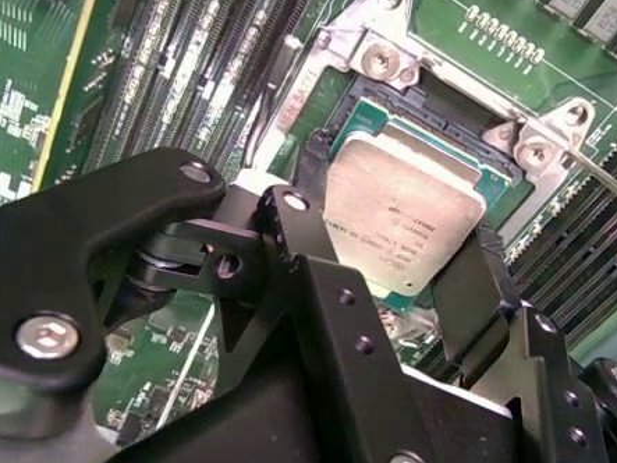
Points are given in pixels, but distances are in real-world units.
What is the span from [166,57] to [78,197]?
5.7 cm

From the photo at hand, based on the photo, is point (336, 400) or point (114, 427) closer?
point (336, 400)

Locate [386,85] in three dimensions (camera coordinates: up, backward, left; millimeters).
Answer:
(35, -134, -19)

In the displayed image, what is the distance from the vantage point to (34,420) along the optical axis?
2.48 inches

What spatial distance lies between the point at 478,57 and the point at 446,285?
6.0 centimetres

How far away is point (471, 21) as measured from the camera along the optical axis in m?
0.12

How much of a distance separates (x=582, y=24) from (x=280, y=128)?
0.08 meters

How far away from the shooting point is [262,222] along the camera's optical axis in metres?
0.11

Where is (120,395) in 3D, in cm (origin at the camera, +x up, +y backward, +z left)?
(-6.1, -20.9, 6.9)

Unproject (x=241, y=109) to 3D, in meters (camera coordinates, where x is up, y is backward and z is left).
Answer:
(0.031, -0.141, 0.017)

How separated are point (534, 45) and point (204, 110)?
0.08 meters

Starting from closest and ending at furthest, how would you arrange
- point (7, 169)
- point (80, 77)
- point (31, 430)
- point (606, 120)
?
point (31, 430) → point (80, 77) → point (606, 120) → point (7, 169)

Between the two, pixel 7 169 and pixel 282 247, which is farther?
pixel 7 169

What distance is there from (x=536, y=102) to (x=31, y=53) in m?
0.12

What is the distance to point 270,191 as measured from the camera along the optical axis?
0.12 meters

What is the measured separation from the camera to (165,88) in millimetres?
139

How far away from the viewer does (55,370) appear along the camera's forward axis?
6.3cm

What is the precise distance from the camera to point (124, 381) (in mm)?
205

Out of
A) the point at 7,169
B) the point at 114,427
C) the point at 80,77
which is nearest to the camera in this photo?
the point at 80,77

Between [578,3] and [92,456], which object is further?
[578,3]

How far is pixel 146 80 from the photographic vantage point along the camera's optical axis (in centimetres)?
13.8

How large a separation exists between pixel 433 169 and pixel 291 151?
37 mm

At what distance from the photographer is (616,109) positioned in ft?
0.44
